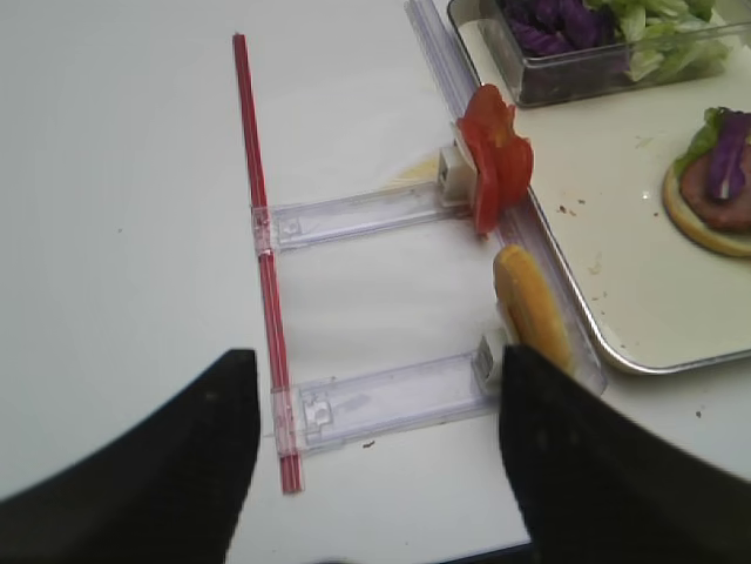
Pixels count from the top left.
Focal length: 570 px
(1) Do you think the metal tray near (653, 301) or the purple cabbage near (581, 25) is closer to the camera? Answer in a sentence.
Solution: Measured from the camera, the closer of the metal tray near (653, 301) and the purple cabbage near (581, 25) is the metal tray.
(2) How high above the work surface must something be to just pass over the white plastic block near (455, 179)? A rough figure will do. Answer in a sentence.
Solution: Measured up from the work surface, the highest point of the white plastic block near (455, 179) is at 45 millimetres.
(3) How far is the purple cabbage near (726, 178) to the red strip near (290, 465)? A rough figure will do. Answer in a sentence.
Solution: The real-world distance between the purple cabbage near (726, 178) and the red strip near (290, 465) is approximately 316 millimetres.
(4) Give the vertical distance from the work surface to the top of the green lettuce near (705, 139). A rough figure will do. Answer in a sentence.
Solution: The top of the green lettuce near (705, 139) is 39 millimetres above the work surface.
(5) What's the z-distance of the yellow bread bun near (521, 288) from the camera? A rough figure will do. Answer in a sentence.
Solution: Relative to the camera, the yellow bread bun near (521, 288) sits at a depth of 272 millimetres.
